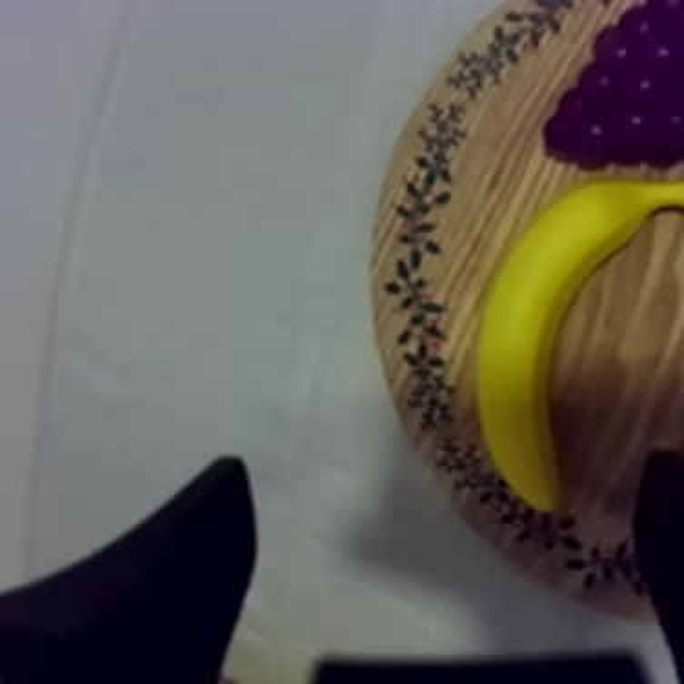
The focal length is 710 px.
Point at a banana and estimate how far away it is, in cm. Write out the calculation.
Pixel: (586, 224)
Opposite edges: (493, 461), (620, 181)
Apparent size = sqrt((620 - 493)^2 + (461 - 181)^2) = 307 px
Real size ≈ 13.5 cm
Depth = focal length * real size / apparent size = 710 * 13.5 / 307 = 31.2 cm
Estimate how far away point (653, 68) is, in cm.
26.3
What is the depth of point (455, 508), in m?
0.333
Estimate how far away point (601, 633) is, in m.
0.323
